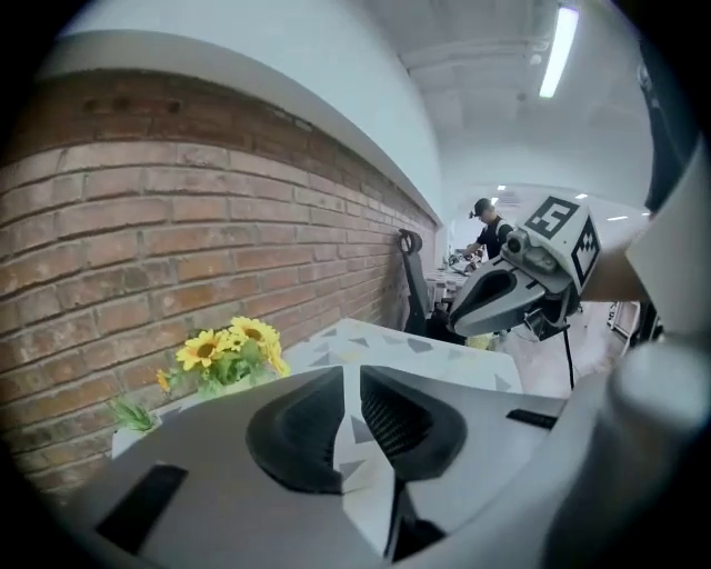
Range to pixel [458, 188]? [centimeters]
215.5 centimeters

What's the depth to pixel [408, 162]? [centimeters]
80.4 centimeters

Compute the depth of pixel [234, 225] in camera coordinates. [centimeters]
31.3 centimeters

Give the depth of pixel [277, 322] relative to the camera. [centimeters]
43.3 centimeters

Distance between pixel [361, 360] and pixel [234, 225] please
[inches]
17.7 inches

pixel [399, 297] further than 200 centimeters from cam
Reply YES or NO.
NO

